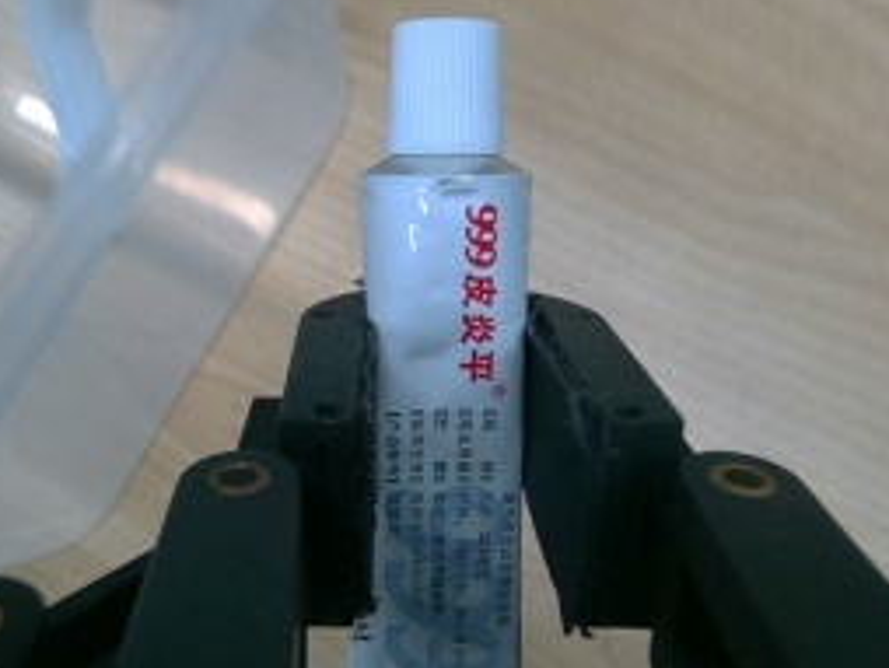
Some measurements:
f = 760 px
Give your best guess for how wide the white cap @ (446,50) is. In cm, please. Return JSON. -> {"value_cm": 1.3}
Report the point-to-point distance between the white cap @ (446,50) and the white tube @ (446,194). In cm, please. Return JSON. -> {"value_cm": 1.9}
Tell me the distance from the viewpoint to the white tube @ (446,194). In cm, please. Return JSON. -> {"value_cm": 9.1}
